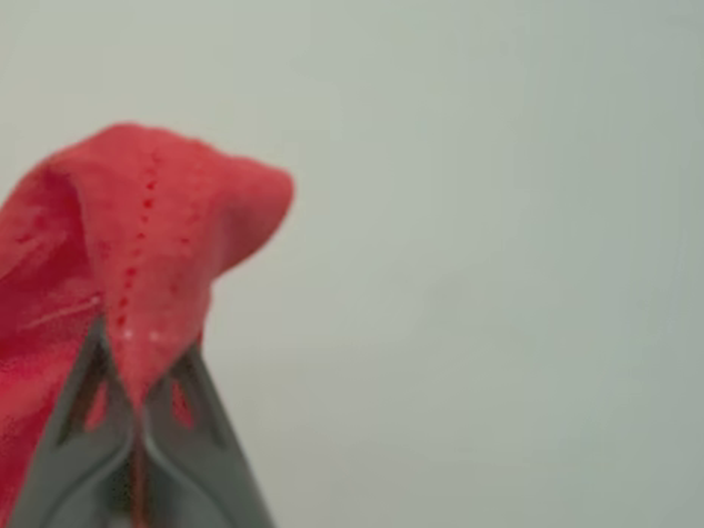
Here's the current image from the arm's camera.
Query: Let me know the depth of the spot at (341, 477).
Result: Seen from the camera, the spot at (341, 477) lies at a depth of 384 mm.
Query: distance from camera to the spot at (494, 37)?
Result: From where the picture was taken, the spot at (494, 37) is about 377 mm away.
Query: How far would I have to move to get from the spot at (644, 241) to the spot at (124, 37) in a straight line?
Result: Measured in 3D, the distance from the spot at (644, 241) to the spot at (124, 37) is 264 mm.
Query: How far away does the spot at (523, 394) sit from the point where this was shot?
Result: From the look of it, the spot at (523, 394) is 391 mm from the camera.
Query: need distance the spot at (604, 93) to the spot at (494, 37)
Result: Straight-line distance, the spot at (604, 93) to the spot at (494, 37): 56 mm.
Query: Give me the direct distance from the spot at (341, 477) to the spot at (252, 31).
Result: A straight line from the spot at (341, 477) to the spot at (252, 31) would be 227 mm long.
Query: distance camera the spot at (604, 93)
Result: Relative to the camera, the spot at (604, 93) sits at a depth of 384 mm.
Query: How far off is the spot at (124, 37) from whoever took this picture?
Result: The spot at (124, 37) is at a depth of 357 mm.
